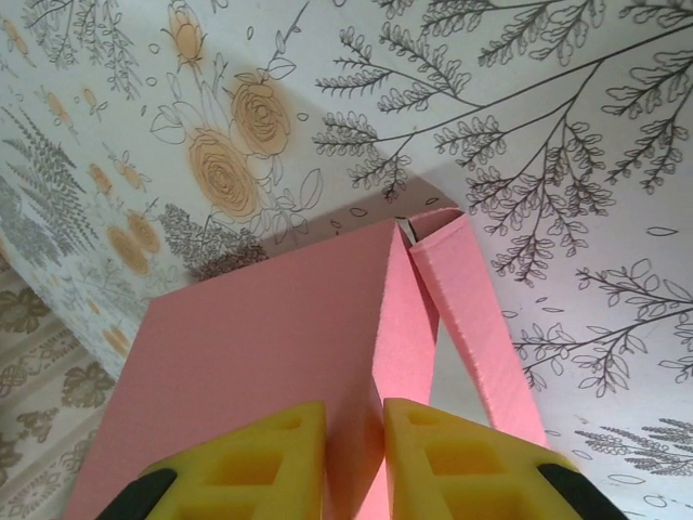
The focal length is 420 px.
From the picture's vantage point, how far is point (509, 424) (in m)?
0.140

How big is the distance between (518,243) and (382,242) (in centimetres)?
3.9

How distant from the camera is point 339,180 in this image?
0.479 ft

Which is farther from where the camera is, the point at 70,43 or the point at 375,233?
the point at 70,43

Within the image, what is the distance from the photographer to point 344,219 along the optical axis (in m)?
0.155

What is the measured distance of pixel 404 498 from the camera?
63 mm

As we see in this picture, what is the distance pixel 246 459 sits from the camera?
0.236 ft

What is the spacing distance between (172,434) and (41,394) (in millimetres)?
569

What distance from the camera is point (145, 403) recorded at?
18.4 cm

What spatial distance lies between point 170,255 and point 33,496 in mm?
527

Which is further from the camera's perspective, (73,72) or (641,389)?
(73,72)

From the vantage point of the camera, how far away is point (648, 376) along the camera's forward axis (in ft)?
0.397

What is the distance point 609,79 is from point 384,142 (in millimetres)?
59

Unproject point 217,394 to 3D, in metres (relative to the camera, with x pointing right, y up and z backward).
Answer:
(-0.047, -0.048, -0.149)

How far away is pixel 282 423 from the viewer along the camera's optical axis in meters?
0.080

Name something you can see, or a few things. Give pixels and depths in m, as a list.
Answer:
- box (249, 358): 0.145 m
- table (541, 130): 0.101 m

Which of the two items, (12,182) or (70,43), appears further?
(12,182)

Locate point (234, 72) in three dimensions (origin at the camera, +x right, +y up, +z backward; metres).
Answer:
(-0.040, 0.065, -0.145)
